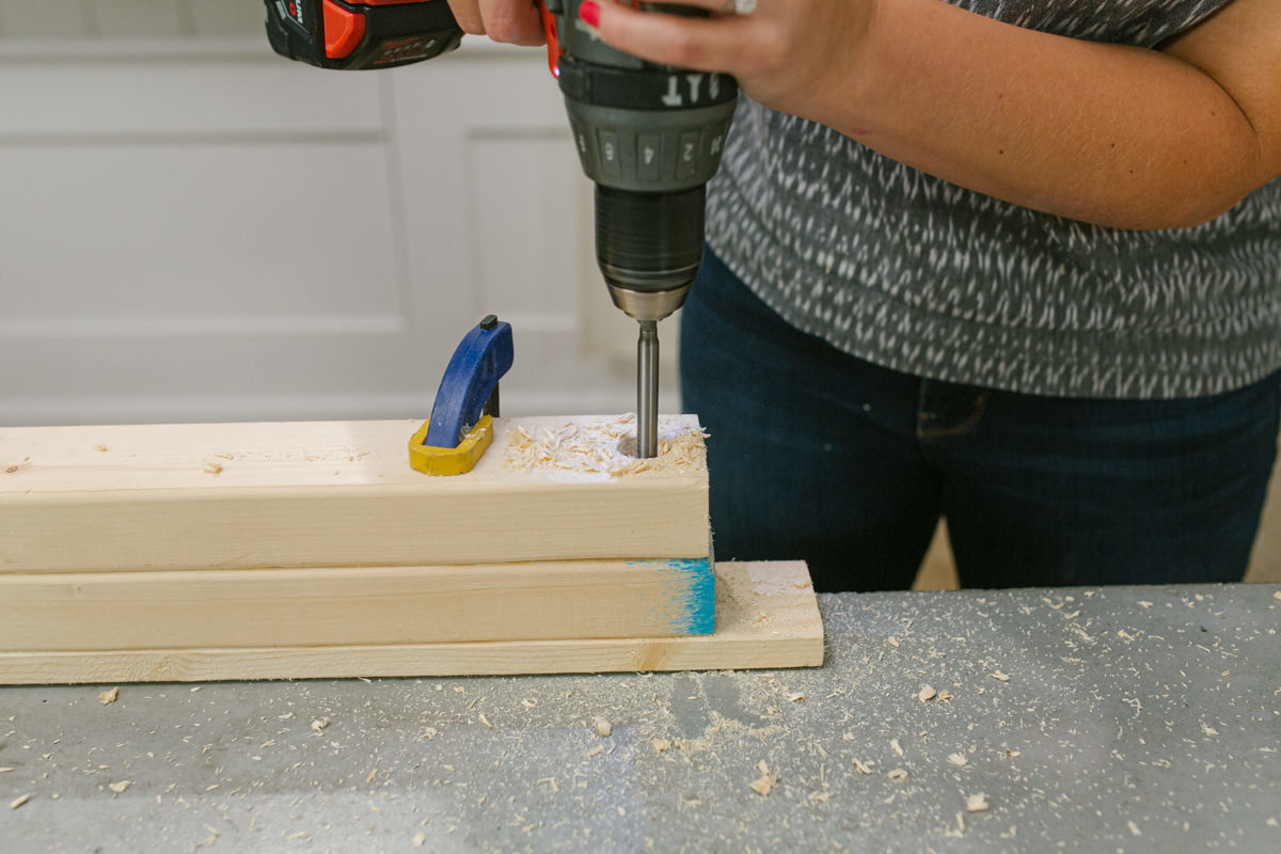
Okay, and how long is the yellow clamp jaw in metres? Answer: 0.045m
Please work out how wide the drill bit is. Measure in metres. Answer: 0.011m
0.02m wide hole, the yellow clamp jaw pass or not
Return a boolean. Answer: false
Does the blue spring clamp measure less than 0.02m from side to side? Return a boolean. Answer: false
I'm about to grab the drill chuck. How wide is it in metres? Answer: 0.050m
